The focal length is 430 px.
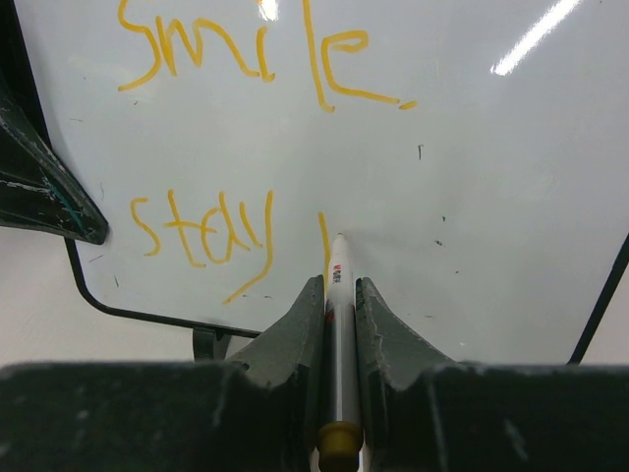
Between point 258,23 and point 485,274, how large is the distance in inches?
6.73

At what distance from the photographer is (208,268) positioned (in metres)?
0.263

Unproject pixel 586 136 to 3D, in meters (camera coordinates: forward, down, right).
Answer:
(0.187, -0.046, 0.126)

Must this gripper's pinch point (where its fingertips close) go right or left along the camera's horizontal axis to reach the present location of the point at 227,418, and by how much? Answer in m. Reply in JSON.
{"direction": "left", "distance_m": 0.017}

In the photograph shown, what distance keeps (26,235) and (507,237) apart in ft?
1.084

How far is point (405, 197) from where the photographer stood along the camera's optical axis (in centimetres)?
21.7

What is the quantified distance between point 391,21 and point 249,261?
14.8 cm

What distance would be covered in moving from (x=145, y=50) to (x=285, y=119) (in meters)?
0.073

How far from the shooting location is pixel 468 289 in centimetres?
23.5

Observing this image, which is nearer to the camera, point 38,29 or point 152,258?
point 38,29

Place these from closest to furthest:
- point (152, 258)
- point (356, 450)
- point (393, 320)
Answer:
point (356, 450), point (393, 320), point (152, 258)

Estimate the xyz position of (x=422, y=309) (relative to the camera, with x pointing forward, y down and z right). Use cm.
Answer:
(24.7, 4.3, 6.4)

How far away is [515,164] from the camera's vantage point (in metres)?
0.199

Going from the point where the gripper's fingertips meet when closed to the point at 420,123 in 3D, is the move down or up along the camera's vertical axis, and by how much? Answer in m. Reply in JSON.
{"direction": "up", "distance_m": 0.071}

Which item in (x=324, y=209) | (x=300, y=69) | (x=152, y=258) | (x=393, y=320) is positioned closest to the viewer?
(x=393, y=320)

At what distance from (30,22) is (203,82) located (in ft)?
0.280

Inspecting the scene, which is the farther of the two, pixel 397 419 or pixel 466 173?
pixel 466 173

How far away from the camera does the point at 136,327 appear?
0.956ft

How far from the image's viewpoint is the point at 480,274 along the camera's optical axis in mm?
230

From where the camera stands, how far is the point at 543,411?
0.031 m

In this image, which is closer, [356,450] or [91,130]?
[356,450]

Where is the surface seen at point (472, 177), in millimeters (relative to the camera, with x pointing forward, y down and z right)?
(206, -29, 79)

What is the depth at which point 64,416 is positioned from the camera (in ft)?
0.109

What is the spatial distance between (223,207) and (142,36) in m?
0.091

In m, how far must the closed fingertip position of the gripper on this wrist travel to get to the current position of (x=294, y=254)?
0.099

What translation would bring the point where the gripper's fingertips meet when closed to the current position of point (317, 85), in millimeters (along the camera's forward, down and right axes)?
(50, -88, -8)

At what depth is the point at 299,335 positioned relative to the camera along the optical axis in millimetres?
93
